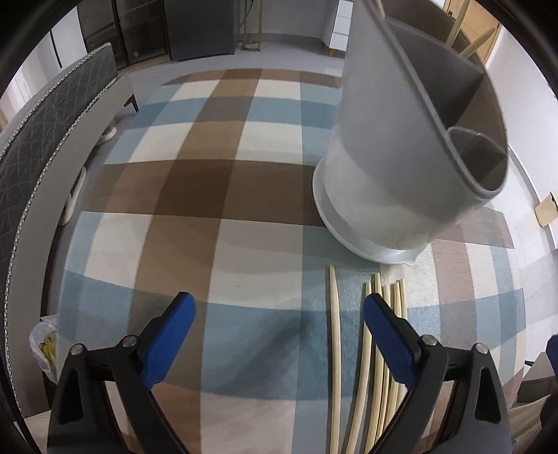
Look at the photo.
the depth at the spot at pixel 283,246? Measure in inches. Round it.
6 inches
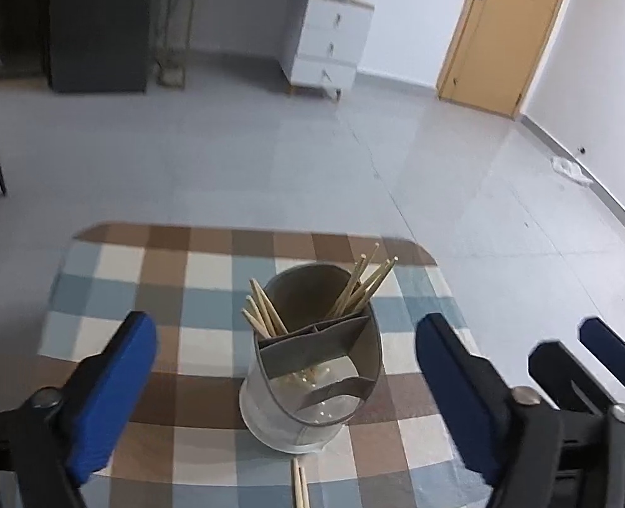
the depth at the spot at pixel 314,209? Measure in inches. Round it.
49 inches
